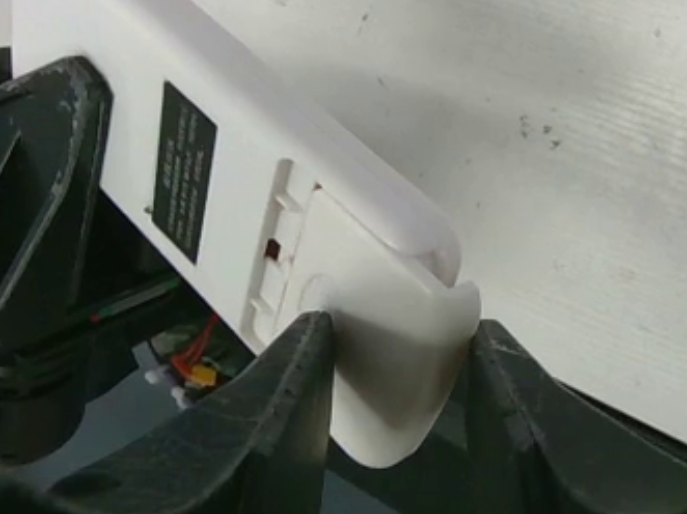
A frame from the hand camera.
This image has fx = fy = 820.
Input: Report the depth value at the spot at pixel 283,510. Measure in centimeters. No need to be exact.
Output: 9 centimeters.
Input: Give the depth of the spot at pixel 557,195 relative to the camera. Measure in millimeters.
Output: 366 millimeters.
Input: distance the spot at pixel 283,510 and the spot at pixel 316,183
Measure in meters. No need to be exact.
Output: 0.07 meters.
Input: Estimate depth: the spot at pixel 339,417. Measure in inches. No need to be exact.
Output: 6 inches.
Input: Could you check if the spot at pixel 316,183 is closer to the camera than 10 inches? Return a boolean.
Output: True
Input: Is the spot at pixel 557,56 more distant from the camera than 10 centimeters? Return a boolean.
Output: True
